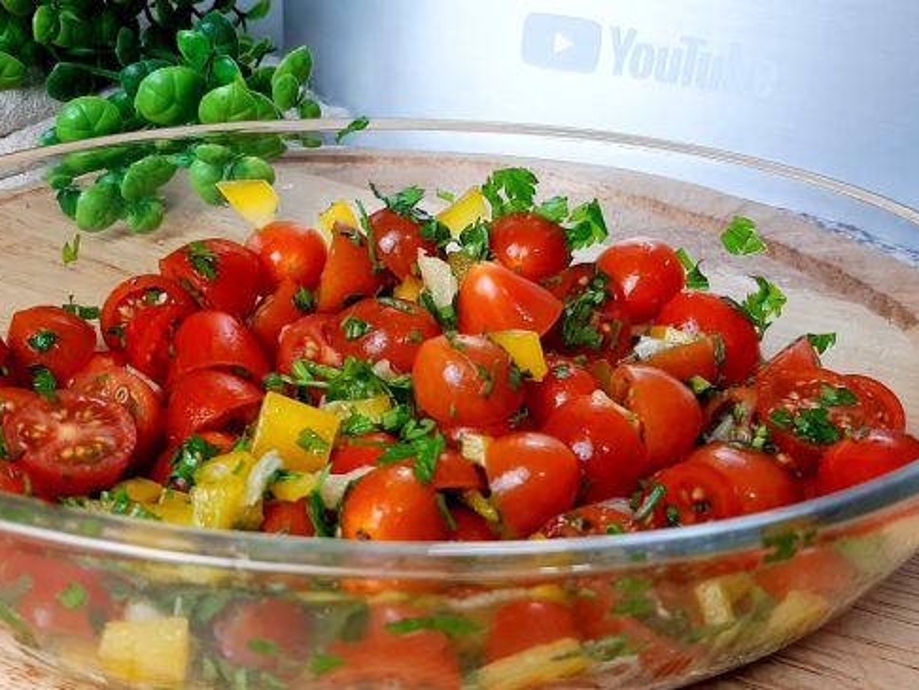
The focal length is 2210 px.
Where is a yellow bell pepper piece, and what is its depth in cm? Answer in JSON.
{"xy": [295, 433], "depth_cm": 46.7}
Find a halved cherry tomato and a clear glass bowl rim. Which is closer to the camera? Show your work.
Halved cherry tomato: at (72, 443), depth ≈ 46.9 cm
Clear glass bowl rim: at (314, 554), depth ≈ 38.3 cm
Comparison: 38.3 < 46.9
Closer to the camera: clear glass bowl rim
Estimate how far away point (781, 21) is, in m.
0.746
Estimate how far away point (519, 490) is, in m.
0.442
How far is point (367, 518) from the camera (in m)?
0.426
